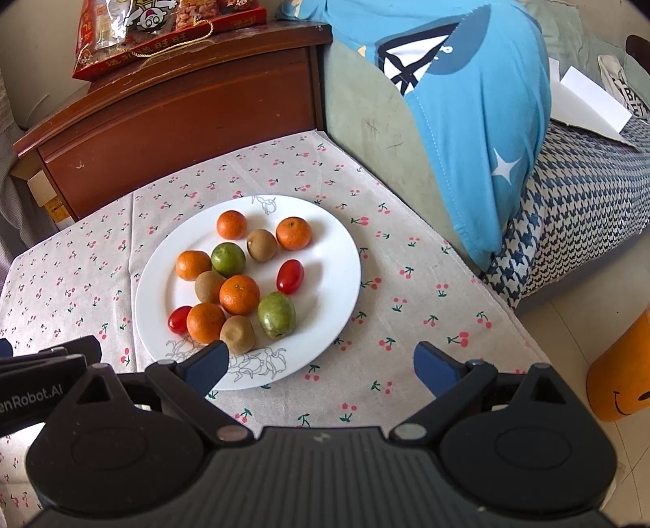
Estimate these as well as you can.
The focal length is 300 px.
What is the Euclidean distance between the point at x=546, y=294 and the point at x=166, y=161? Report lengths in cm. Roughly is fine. 78 cm
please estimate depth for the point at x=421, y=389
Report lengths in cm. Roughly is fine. 19 cm
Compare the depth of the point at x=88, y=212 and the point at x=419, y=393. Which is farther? the point at x=88, y=212
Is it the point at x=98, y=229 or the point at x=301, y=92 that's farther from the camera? the point at x=301, y=92
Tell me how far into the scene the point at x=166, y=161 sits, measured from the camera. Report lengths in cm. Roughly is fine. 38 cm
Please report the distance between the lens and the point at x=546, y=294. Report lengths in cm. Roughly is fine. 54 cm
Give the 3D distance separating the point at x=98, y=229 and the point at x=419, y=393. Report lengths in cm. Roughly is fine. 43 cm
